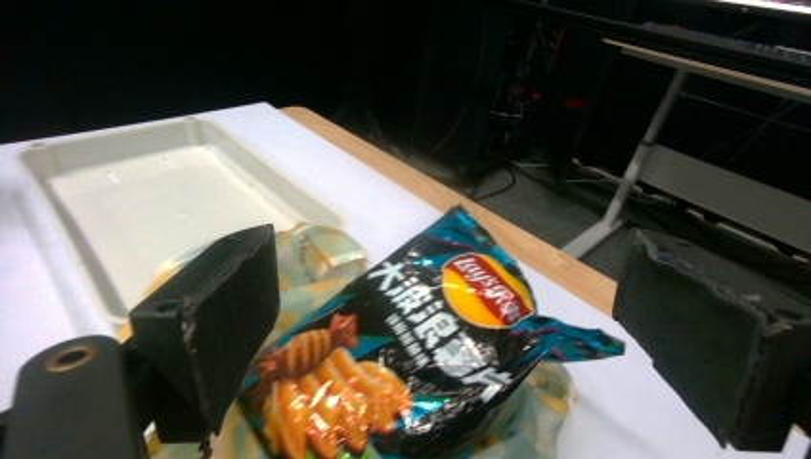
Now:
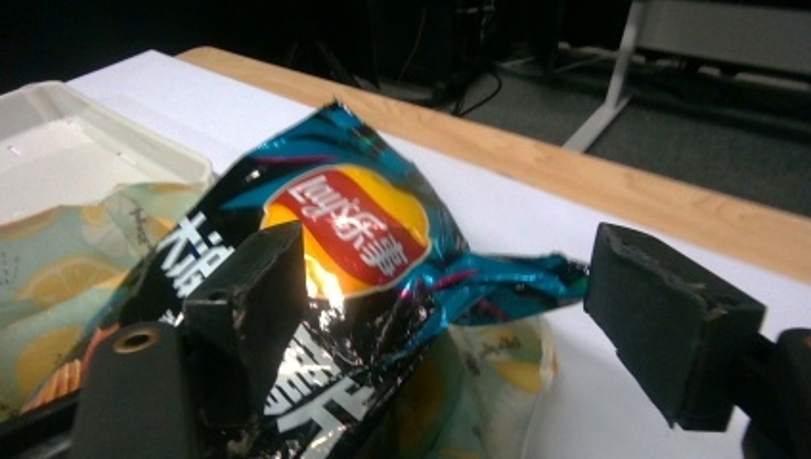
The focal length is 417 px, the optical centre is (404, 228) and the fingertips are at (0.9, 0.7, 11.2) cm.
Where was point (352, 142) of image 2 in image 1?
[474, 236]
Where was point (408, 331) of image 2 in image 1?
[522, 352]
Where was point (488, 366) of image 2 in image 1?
[532, 393]
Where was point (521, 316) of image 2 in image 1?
[571, 360]
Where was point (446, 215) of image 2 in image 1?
[535, 295]
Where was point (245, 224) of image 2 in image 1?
[432, 276]
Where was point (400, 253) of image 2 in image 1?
[517, 311]
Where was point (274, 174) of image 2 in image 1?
[442, 250]
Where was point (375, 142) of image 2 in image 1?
[489, 240]
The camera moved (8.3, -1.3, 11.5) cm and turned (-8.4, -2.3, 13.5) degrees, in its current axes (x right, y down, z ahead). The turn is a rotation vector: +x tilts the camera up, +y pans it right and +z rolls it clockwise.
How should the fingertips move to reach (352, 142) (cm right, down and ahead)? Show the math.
In image 1: (474, 236)
Lens distortion: small
Corrected for the turn = (474, 236) rotated by (8.4, 2.3, -13.5) degrees = (485, 156)
Disparity in x = 485 - 352 = 133 px
Pixels from centre = 485 - 404 = 81 px
Depth = (focal length * move right - pixels from centre * move ahead) / disparity = (417 * 8.3 - 81 * 11.5) / 133 = (3461.1 - 931.5) / 133 = 2529.6 / 133 = 19.0 cm
Right of the camera = (x - centre x) * depth / focal length = (352 - 404) * 19.0 / 417 = -2.4 cm
Down from the camera = (y - centre y) * depth / focal length = (142 - 228) * 19.0 / 417 = -3.9 cm
Offset = (right, down, depth) - fingertips = (-2.4, -3.9, 19.0) - (0.9, 0.7, 11.2) = (-3.3, -4.6, 7.8) cm
If I closed now, would that point be between the fingertips? no
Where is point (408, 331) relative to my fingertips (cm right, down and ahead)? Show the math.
In image 1: (522, 352)
Lens distortion: small
Corrected for the turn = (522, 352) rotated by (8.4, 2.3, -13.5) degrees = (555, 257)
Disparity in x = 555 - 408 = 147 px
Pixels from centre = 555 - 404 = 151 px
Depth = (focal length * move right - pixels from centre * move ahead) / disparity = (417 * 8.3 - 151 * 11.5) / 147 = (3461.1 - 1736.5) / 147 = 1724.6 / 147 = 11.7 cm
Right of the camera = (x - centre x) * depth / focal length = (408 - 404) * 11.7 / 417 = 0.1 cm
Down from the camera = (y - centre y) * depth / focal length = (331 - 228) * 11.7 / 417 = 2.9 cm
Offset = (right, down, depth) - fingertips = (0.1, 2.9, 11.7) - (0.9, 0.7, 11.2) = (-0.8, 2.2, 0.5) cm
If I closed now, would that point be between the fingertips? no
